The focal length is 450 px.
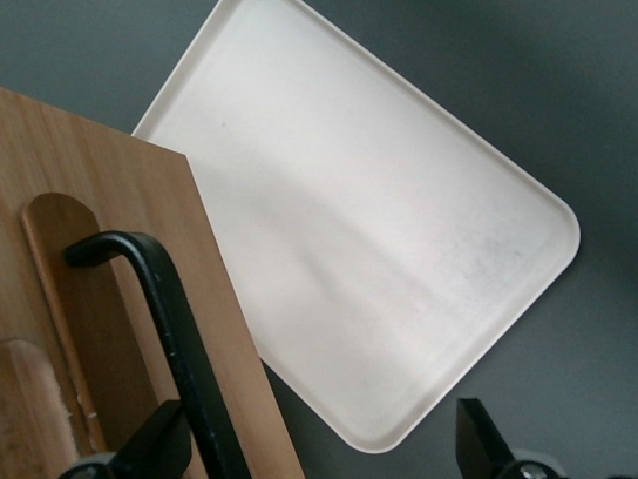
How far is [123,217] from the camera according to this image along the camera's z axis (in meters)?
0.20

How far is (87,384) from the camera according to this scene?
0.15 m

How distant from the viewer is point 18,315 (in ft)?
0.48

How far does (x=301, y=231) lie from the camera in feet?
1.35

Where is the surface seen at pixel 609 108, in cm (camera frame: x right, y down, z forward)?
(22.0, -9.9, 33.0)

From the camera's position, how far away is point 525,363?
350mm

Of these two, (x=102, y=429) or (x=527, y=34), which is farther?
(x=527, y=34)

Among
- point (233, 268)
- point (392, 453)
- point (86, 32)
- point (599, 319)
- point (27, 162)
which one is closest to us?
point (27, 162)

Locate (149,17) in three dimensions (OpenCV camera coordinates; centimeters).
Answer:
(-16.7, -22.0, 46.2)

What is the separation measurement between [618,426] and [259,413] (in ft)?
0.94

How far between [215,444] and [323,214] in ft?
0.94

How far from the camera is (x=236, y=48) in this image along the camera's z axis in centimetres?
43.2

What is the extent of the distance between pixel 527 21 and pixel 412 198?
0.17 meters

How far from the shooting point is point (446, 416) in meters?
0.37

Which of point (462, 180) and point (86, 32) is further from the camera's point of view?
point (86, 32)

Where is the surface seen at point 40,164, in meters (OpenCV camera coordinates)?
(-0.106, -0.028, 0.179)

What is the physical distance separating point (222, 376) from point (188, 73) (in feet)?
1.10

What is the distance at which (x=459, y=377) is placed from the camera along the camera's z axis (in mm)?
358

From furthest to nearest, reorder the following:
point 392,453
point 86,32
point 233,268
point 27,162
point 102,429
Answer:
point 86,32 → point 233,268 → point 392,453 → point 27,162 → point 102,429

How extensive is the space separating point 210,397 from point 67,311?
0.192 feet

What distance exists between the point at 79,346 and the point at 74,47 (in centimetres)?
44.9

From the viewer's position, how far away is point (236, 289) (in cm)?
43.2

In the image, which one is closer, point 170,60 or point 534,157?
point 534,157
